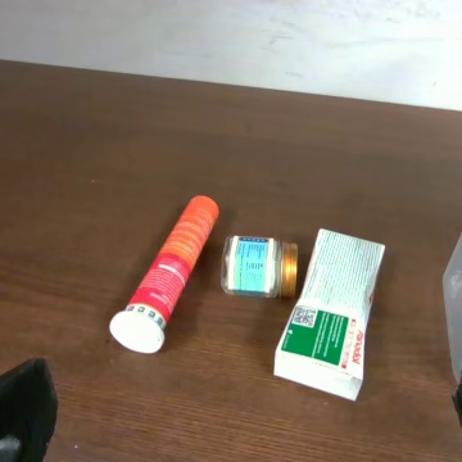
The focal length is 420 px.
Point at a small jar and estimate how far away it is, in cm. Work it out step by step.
Pixel: (257, 257)
Edge pixels: (223, 264), (296, 269)
Size in pixels = √((296 - 223)² + (269 - 264)²) = 73 px
Actual size ≈ 5.0 cm
Distance = focal length × actual size / size in pixels = 420 × 5.0 / 73 = 28.8 cm
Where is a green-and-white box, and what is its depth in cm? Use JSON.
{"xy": [320, 350], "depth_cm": 24.1}
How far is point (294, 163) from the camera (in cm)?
45.0
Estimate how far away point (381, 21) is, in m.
0.519
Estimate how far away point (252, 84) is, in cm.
59.5
